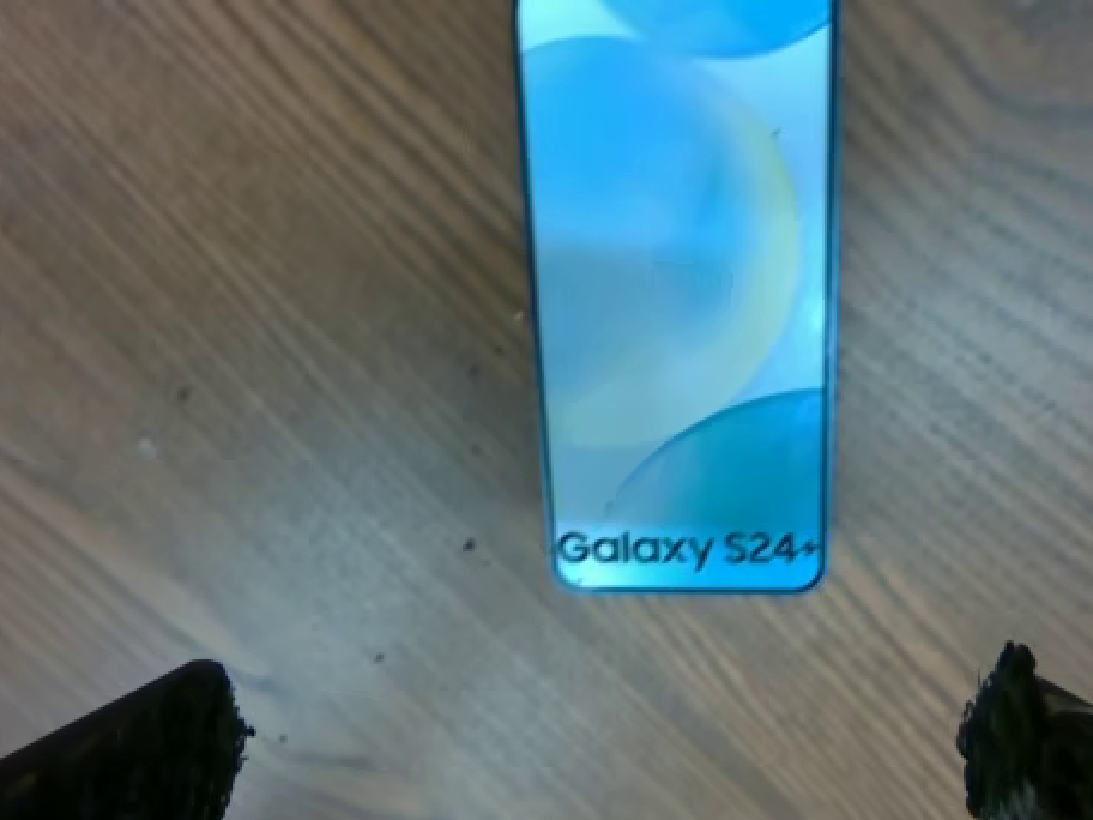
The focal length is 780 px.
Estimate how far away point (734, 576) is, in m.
0.211
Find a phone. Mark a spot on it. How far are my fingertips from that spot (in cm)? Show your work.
Where the fingertips would meet: pixel (610, 708), depth ≈ 9.5 cm
Phone: pixel (677, 92), depth ≈ 18.1 cm
Ahead = object depth - fingertip depth = 18.1 - 9.5 = 8.6 cm
Right of the fingertips ≈ 1.5 cm
Down from the fingertips ≈ -11.3 cm
Distance = sqrt(ahead^2 + right^2 + down^2) = sqrt(8.6^2 + 1.5^2 + (-11.3)^2) = 14.3 cm
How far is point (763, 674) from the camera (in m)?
0.228
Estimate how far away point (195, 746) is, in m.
0.087
